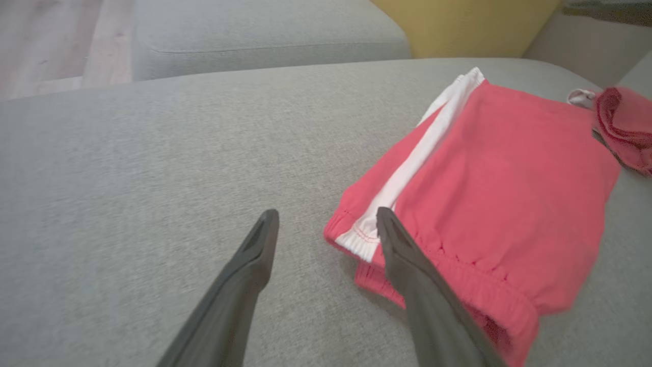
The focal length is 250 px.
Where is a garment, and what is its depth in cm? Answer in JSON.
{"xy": [494, 180], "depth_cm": 18.2}
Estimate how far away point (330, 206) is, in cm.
18.0
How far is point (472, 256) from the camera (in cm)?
12.5
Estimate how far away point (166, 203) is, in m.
0.166
